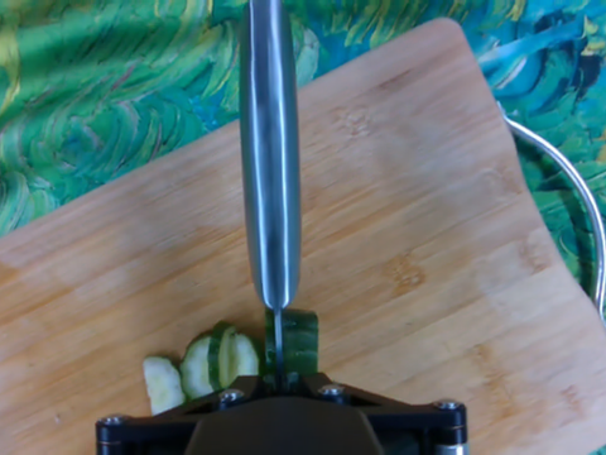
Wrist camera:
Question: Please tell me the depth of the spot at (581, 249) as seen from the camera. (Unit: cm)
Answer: It's roughly 30.9 cm from the lens.

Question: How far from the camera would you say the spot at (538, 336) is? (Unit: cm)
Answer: Somewhere near 29.6 cm.

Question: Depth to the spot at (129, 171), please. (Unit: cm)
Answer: I'd say 30.7 cm.

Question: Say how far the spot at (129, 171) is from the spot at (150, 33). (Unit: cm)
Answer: The distance is about 7.2 cm.

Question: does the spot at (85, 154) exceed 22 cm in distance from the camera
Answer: Yes

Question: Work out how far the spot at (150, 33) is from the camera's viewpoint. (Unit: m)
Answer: That's 0.296 m.

